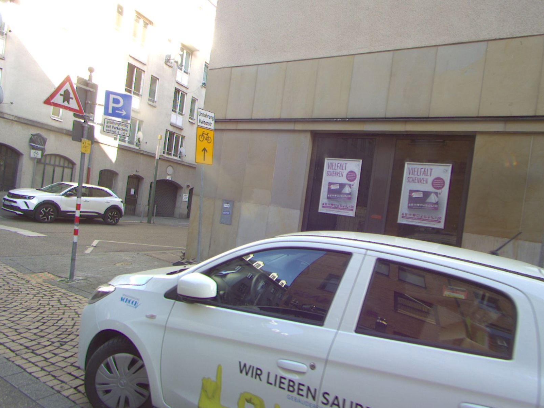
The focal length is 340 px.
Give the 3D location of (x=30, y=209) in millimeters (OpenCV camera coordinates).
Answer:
(-8402, 189, 12124)

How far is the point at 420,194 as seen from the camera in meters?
4.74

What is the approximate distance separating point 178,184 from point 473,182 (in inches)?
802

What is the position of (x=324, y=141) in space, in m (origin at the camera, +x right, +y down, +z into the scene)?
(0.87, -0.99, 5.52)

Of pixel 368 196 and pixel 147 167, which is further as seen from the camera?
pixel 147 167

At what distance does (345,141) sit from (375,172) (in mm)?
741

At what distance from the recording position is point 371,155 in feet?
16.8

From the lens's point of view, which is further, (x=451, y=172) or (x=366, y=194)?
(x=366, y=194)

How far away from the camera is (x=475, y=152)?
14.3 feet

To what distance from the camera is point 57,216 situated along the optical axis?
12882mm

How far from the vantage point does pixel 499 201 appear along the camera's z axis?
410 centimetres

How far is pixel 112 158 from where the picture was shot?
18110 millimetres

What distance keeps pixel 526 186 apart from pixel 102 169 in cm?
1815

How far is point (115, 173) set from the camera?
1857cm

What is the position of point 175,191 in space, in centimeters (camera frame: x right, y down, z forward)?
(-649, -81, 2312)

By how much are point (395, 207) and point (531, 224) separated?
164 centimetres

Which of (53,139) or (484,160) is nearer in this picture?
(484,160)

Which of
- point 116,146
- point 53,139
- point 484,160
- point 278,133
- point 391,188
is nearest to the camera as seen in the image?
point 484,160

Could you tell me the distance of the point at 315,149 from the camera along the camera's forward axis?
18.4 feet

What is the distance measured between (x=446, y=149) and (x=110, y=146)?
56.5 feet

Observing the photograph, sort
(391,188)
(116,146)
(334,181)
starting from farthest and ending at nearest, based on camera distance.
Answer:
(116,146)
(334,181)
(391,188)

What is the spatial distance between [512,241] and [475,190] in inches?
29.1

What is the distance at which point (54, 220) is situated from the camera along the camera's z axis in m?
12.9
